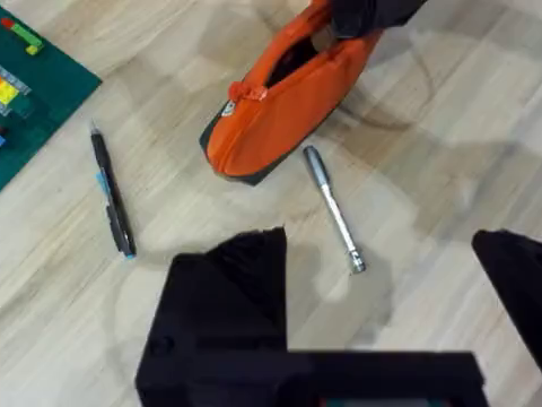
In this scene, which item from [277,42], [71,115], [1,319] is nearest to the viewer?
[277,42]

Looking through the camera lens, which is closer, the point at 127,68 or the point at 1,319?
the point at 1,319

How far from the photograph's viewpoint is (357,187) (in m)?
0.44

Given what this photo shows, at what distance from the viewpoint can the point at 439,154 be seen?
456mm

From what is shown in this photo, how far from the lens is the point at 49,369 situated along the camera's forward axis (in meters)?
0.38

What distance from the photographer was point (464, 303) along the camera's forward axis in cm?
42.6

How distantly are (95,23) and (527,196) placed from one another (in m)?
0.51

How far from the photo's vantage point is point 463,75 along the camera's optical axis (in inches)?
18.80

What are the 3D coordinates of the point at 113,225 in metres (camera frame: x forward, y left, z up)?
(0.403, 0.151, -0.021)

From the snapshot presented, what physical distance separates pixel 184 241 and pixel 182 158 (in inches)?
3.37

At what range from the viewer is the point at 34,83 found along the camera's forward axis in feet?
1.40

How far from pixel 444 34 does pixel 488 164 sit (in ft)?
0.54

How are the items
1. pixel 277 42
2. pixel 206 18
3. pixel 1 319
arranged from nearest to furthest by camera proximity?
pixel 277 42
pixel 1 319
pixel 206 18

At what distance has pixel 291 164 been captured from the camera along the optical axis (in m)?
0.44

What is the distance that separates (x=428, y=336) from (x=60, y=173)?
407mm

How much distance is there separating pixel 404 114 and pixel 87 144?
0.34 meters

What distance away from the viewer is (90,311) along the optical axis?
0.40m

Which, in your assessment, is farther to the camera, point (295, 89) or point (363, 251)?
point (363, 251)

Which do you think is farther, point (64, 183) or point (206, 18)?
point (206, 18)

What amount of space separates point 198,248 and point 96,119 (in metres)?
0.17

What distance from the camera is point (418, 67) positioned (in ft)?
1.56

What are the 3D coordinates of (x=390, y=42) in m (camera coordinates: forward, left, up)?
(0.477, -0.139, 0.188)

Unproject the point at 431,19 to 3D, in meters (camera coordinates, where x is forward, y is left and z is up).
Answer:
(0.488, -0.193, 0.220)
